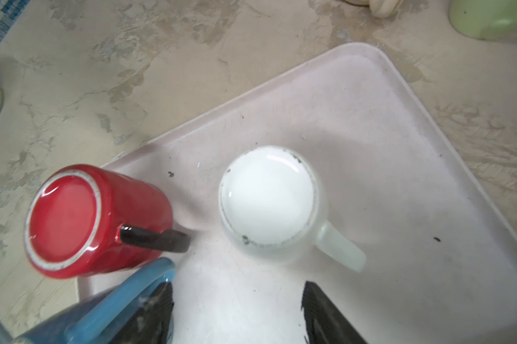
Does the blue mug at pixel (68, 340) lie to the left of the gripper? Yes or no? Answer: Yes
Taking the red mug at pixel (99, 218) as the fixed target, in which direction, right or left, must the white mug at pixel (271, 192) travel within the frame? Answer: Left
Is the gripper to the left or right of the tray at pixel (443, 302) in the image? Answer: Left
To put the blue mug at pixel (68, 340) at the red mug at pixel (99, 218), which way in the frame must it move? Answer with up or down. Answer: Up
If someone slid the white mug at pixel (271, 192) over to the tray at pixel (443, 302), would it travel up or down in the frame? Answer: Down
